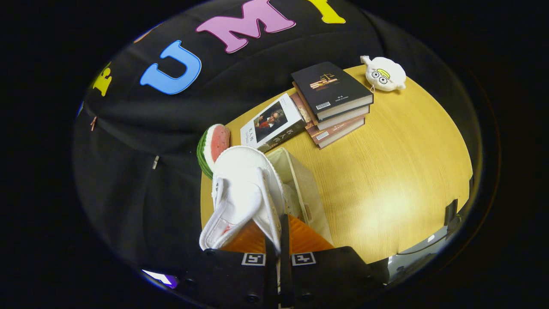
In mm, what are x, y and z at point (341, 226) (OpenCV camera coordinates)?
(156, 191, 289)

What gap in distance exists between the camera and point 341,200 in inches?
12.58

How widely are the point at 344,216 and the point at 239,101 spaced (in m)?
0.733

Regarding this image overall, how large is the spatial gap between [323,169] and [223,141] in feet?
1.363

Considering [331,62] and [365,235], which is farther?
[331,62]

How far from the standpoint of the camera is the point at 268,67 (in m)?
0.523

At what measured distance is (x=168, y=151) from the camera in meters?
0.766

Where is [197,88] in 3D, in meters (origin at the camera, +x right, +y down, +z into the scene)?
(-0.397, -0.407, 0.523)

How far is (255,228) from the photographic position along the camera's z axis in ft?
0.345

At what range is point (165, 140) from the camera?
0.692 meters

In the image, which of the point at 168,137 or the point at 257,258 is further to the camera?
the point at 168,137

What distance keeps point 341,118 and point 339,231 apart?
33.4cm

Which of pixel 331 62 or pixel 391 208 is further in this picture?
pixel 331 62

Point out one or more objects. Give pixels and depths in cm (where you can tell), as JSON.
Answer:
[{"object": "plush toy", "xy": [384, 73]}, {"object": "watermelon slice", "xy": [213, 148], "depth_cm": 49.9}, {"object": "storage box", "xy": [306, 188]}, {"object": "table", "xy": [386, 172], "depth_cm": 27.8}, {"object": "white shoe", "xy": [240, 193]}]

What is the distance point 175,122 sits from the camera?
0.633 m

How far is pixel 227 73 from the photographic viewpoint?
503 millimetres

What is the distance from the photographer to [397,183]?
0.814 ft

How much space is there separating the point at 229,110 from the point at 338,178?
66.4cm
